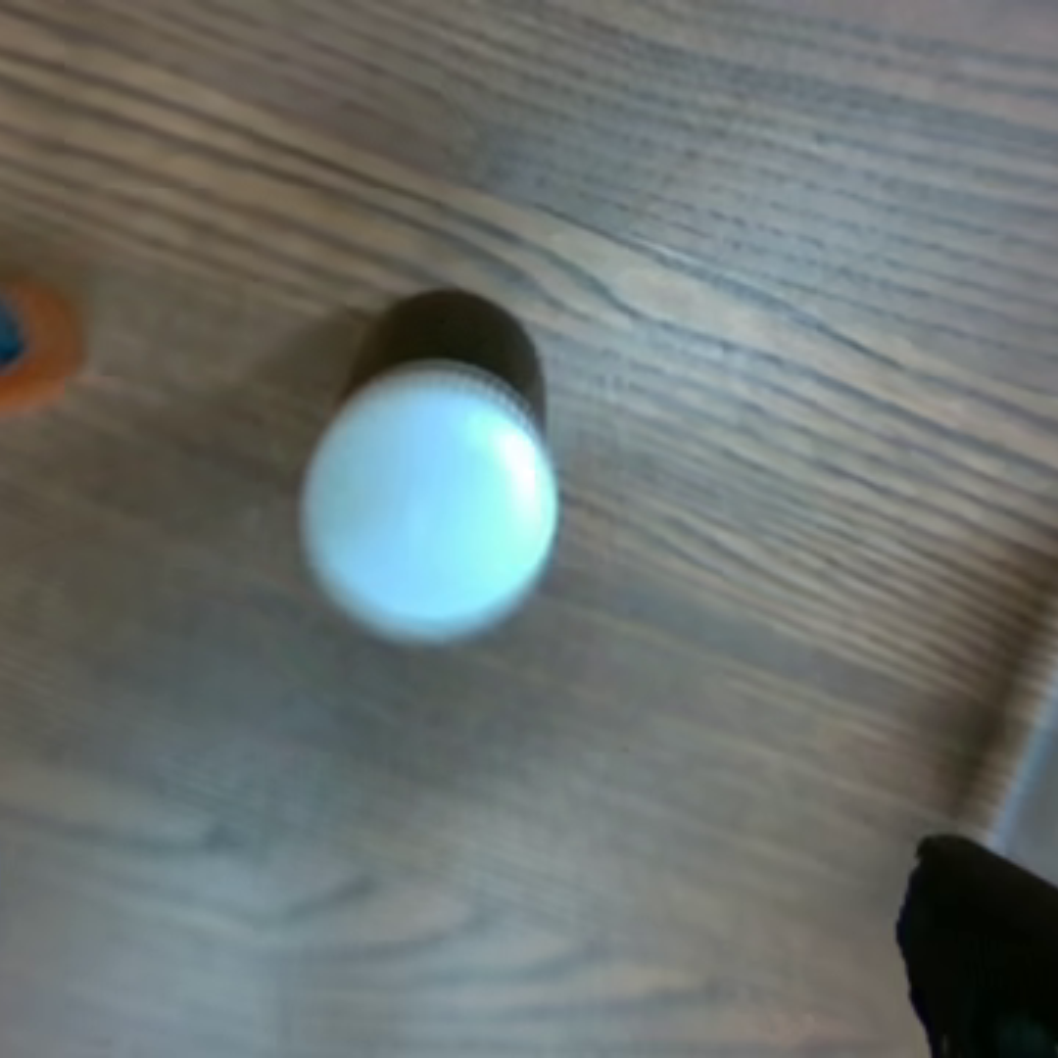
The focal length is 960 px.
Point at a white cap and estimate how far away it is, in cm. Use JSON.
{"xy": [430, 486], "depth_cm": 10.5}
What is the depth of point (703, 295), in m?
0.210
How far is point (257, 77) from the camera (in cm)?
20.2
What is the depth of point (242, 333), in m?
0.212
